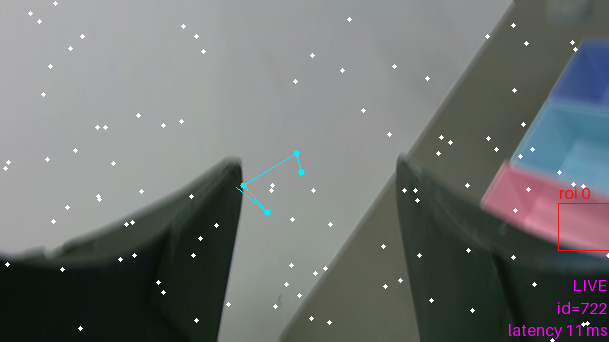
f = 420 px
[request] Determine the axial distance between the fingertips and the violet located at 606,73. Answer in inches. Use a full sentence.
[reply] Along the gripper's pointing direction, the violet located at 606,73 lies ahead of the fingertips by 8.8 inches.
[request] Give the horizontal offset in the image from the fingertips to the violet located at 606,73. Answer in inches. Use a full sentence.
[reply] For the fingers to line up with the violet located at 606,73, the hand should shift 11.6 inches right.
